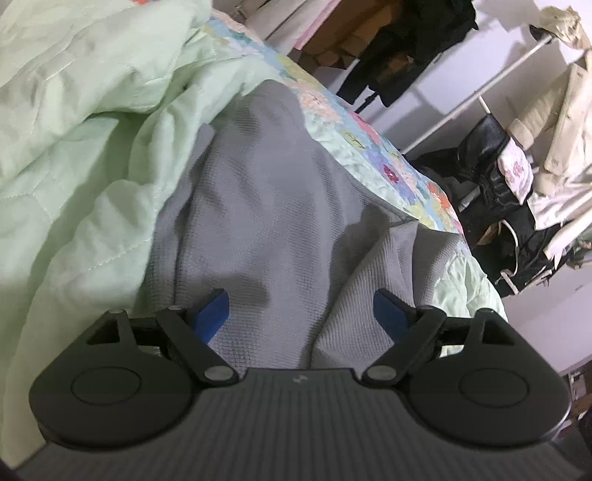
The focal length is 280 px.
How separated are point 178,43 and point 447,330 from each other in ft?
0.83

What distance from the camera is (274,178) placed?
234 millimetres

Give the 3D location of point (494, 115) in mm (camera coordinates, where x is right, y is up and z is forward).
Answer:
(956, 582, 1012)

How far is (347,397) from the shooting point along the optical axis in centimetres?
5.4

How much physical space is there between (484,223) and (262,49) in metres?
1.23

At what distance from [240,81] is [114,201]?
0.18 metres

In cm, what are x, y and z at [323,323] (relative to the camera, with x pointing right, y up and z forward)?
(1.8, -6.9, 20.3)

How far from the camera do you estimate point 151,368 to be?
0.187 feet

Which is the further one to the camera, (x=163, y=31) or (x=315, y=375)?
(x=163, y=31)

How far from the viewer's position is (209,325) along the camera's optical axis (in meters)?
0.11

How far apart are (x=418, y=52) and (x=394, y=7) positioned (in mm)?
179

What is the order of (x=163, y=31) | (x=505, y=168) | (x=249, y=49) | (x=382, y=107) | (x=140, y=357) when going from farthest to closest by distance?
(x=382, y=107) > (x=505, y=168) > (x=249, y=49) > (x=163, y=31) > (x=140, y=357)

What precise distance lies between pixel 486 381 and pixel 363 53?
974 mm

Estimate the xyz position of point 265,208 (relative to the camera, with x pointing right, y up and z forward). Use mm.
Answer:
(-28, 21, 219)

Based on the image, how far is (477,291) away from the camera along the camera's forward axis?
44.1cm

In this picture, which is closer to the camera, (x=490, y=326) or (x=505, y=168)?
(x=490, y=326)

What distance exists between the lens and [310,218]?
0.815 feet

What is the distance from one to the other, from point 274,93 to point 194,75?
0.08 meters

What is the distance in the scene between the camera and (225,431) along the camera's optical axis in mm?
43

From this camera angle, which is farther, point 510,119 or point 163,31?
point 510,119

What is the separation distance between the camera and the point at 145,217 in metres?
0.12

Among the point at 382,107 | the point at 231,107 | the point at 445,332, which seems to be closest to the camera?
the point at 445,332

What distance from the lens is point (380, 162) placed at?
57.6 cm
